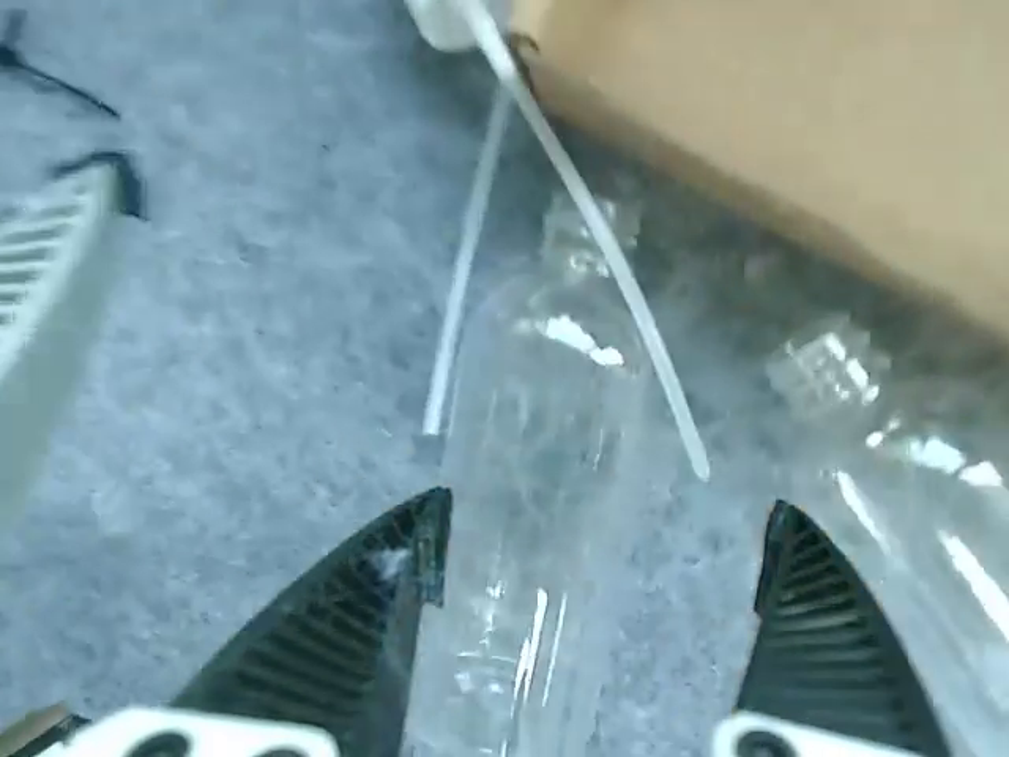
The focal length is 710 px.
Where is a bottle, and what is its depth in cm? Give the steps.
Location: (547, 413)
Edge pixels: (444, 468), (636, 495)
Span in the image = √((636 − 444)² + (495 − 468)²) = 194 px
Physical span ≈ 4.5 cm
Distance = focal length × physical span / span in the image = 710 × 4.5 / 194 = 16.5 cm
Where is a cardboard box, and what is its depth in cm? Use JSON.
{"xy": [845, 122], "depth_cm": 14.5}
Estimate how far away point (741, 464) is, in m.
0.16
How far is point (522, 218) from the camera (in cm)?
16.0
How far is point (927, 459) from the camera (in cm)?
15.1
